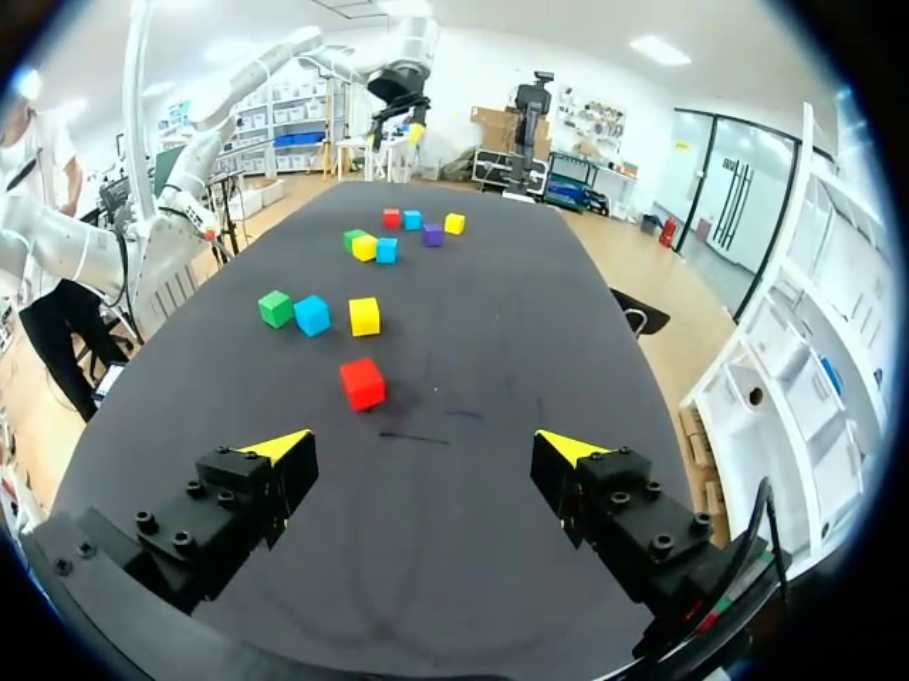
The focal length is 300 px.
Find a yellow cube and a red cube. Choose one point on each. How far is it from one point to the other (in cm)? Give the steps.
Yellow cube: at (364, 308), depth ≈ 32.0 cm
Red cube: at (364, 383), depth ≈ 24.4 cm
Difference in the image plane ≈ 7.1 cm
Depth difference = 32.0 - 24.4 = 7.6 cm
Total distance = √(difference in the image plane² + depth difference²) = √(7.1² + 7.6²) = 10.4 cm
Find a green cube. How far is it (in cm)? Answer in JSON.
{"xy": [276, 308], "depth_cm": 31.0}
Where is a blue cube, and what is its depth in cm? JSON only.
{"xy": [314, 319], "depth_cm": 31.0}
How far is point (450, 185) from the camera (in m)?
3.724
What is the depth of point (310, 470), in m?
0.096
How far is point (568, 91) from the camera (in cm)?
303.6
